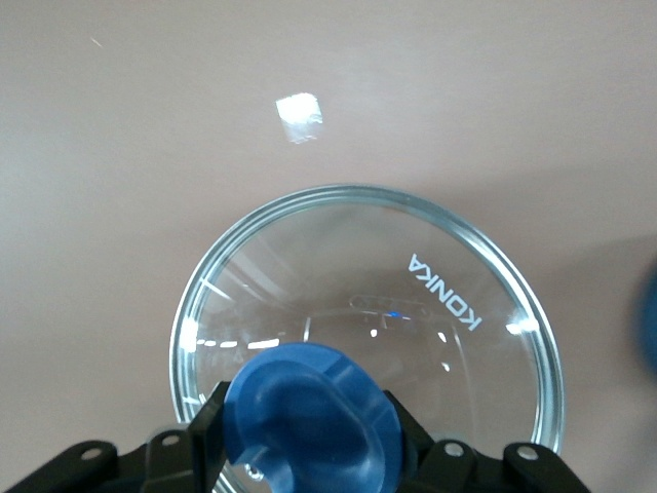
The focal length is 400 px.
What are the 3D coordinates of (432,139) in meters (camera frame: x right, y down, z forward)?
(0.072, -0.080, 0.283)

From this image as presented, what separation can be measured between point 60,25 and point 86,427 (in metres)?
0.340

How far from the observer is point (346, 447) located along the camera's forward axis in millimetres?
128

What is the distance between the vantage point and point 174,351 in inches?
8.02

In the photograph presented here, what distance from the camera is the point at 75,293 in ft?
1.103

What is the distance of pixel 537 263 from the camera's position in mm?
297

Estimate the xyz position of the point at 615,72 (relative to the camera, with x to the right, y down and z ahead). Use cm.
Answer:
(18.9, -11.9, 26.3)

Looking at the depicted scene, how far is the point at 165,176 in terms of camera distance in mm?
306

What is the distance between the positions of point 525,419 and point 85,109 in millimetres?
419

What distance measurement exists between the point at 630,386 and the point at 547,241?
14.0 centimetres

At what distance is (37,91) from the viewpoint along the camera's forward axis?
11.76 inches

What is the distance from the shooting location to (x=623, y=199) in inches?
11.07

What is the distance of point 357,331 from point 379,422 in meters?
0.187

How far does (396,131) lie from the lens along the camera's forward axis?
11.18 inches

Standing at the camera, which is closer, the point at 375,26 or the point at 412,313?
the point at 375,26

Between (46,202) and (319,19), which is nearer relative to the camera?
(319,19)

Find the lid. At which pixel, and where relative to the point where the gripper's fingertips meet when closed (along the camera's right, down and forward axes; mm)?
(453, 309), offset (103, -17, 140)

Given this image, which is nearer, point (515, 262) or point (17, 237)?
point (515, 262)
